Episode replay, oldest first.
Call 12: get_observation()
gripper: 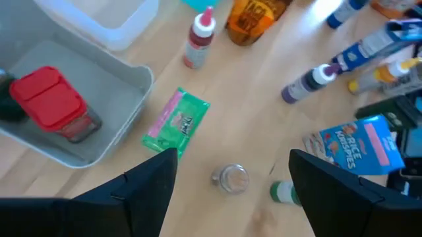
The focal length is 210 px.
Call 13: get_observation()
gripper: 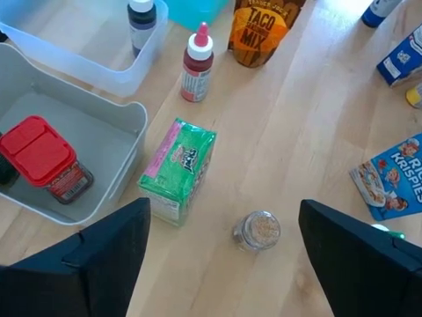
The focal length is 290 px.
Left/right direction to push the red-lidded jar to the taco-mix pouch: right.
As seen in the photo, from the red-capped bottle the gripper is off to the right.
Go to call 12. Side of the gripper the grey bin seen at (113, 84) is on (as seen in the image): left
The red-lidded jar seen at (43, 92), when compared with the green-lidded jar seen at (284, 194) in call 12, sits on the left.
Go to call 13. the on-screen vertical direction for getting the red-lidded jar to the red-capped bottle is up
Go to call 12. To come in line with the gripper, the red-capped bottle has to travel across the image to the right.
